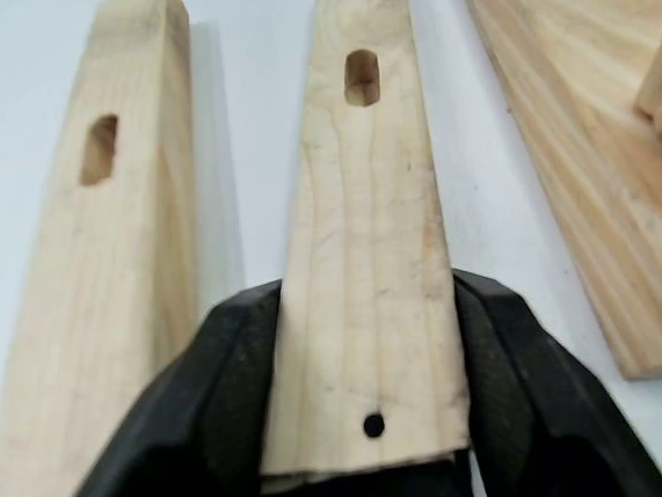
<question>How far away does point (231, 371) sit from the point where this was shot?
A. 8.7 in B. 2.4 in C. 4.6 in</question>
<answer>B. 2.4 in</answer>
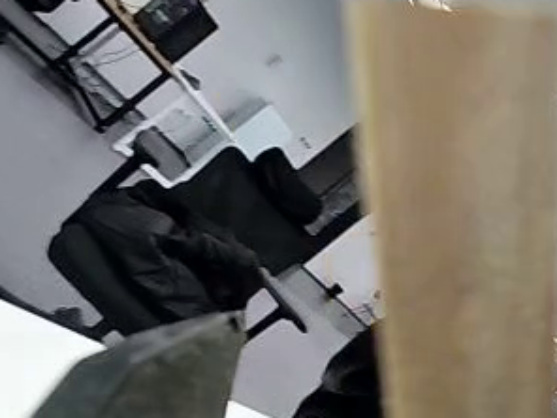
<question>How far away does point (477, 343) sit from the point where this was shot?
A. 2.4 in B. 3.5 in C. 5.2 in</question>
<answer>B. 3.5 in</answer>
